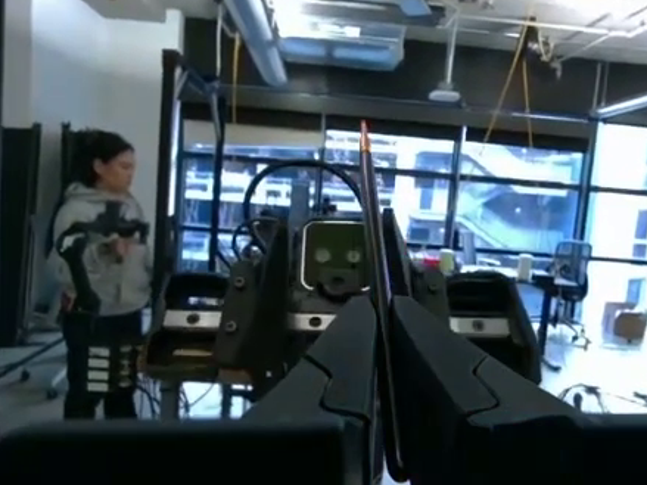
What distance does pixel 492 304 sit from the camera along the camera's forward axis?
0.25 metres

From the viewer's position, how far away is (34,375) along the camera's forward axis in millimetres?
3436

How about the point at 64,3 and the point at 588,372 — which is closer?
the point at 64,3

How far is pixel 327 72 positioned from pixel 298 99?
39.6 cm

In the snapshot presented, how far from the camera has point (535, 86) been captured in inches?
185.43

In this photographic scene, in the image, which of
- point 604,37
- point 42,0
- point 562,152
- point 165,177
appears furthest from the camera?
point 562,152

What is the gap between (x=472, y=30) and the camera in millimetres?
4395

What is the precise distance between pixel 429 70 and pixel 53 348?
13.737 feet

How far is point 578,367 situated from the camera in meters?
4.38

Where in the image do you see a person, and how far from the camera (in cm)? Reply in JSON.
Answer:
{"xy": [98, 258], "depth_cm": 181.6}

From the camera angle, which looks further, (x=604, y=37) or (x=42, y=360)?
(x=604, y=37)

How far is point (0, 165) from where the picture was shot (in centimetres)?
53.8

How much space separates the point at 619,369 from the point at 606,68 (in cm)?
295.9

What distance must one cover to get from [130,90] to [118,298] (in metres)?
2.90

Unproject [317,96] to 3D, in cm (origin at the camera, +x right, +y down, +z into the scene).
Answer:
(-5.3, -146.5, 481.3)

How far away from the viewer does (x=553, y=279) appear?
4.83m

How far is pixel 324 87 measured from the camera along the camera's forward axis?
4800mm

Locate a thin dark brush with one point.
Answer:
(367, 199)

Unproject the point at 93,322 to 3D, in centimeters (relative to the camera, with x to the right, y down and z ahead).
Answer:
(-81.8, 28.4, 174.7)
